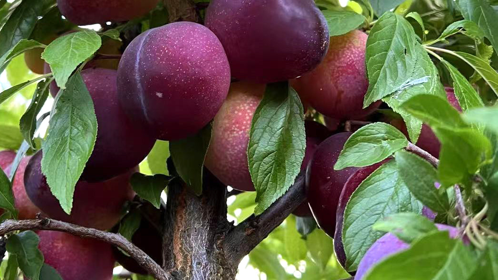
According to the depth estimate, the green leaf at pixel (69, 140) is 43.6 cm from the camera.
